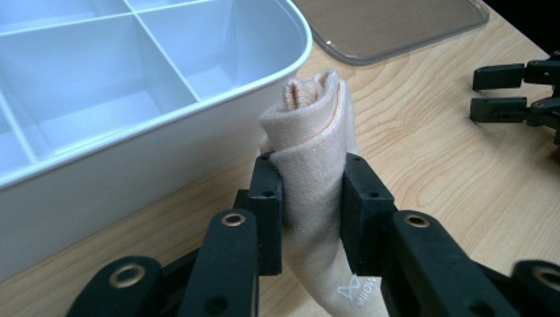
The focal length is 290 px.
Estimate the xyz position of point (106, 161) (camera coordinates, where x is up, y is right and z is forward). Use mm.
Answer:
(-1, -54, 89)

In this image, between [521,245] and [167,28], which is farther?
[521,245]

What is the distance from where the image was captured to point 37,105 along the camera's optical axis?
145 millimetres

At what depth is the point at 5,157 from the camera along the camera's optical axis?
0.463 feet

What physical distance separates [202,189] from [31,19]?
158 millimetres

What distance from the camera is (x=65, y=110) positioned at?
0.158 metres

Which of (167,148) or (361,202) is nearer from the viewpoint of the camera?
(361,202)

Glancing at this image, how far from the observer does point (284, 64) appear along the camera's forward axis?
0.496 ft

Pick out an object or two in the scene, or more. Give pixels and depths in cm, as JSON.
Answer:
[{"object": "rolled beige sock", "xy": [311, 165], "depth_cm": 8.2}]

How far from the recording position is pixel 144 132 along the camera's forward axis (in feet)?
0.290

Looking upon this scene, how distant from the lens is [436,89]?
28.1 centimetres

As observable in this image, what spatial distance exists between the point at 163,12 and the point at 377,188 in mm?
140

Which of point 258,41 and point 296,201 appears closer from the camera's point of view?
point 296,201

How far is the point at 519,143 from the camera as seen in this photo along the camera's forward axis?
27.6 cm

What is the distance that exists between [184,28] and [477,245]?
0.788ft

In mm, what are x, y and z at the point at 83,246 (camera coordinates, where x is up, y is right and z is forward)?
(-41, -93, 135)

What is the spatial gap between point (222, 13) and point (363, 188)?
14.5 cm

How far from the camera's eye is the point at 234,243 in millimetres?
61
